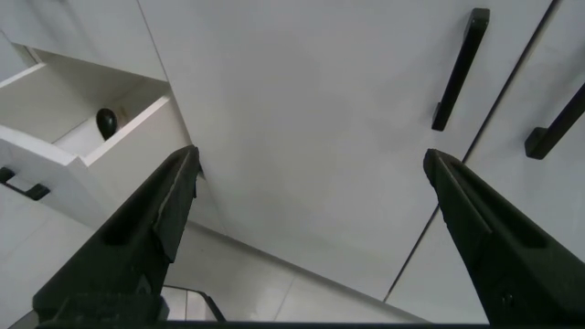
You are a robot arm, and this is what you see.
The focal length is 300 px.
> In this image, is the spot at <528, 131> over 40 centimetres away from the camera?
No.
> Out of the spot at <259, 86> and the spot at <487, 281>, which is closer in?
The spot at <487, 281>.
> Tell me the distance from the viewpoint to the spot at <39, 239>.
89.6 centimetres.
> Which is nearer to the camera, would you say: the spot at <484, 87> or the spot at <122, 54>?
The spot at <484, 87>.
